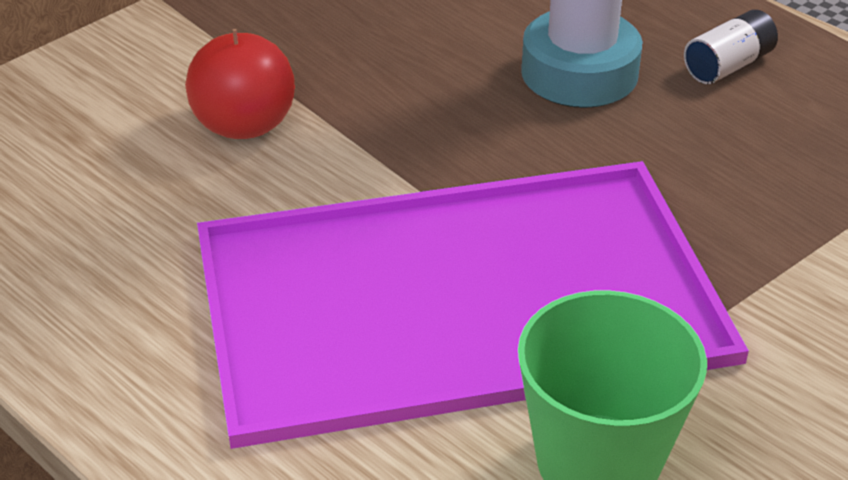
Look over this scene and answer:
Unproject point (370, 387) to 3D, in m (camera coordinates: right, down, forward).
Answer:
(-0.028, 0.078, 0.727)

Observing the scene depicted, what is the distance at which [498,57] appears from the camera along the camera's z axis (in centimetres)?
97.3

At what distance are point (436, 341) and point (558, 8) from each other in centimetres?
27.0

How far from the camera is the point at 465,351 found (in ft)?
2.45

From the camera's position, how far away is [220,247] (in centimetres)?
81.3

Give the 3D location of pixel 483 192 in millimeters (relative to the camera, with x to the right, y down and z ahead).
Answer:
(37, -29, 845)

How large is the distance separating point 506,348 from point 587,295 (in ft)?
0.29

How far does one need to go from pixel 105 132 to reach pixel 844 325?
1.584 feet

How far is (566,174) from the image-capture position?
2.805 feet

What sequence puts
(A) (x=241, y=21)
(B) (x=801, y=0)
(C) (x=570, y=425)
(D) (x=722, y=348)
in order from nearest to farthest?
(C) (x=570, y=425) → (D) (x=722, y=348) → (A) (x=241, y=21) → (B) (x=801, y=0)

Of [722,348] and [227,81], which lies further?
[227,81]

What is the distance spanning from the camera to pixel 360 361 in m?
0.74

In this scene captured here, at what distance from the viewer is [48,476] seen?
1432mm

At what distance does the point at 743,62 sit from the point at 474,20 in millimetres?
199

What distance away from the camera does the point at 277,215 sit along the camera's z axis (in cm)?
82.4

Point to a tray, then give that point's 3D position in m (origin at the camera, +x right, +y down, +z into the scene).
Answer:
(430, 295), at (0.004, 0.032, 0.781)

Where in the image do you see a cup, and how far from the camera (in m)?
(609, 380), 0.700 m

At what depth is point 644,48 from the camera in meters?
0.98

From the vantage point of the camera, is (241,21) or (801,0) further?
(801,0)
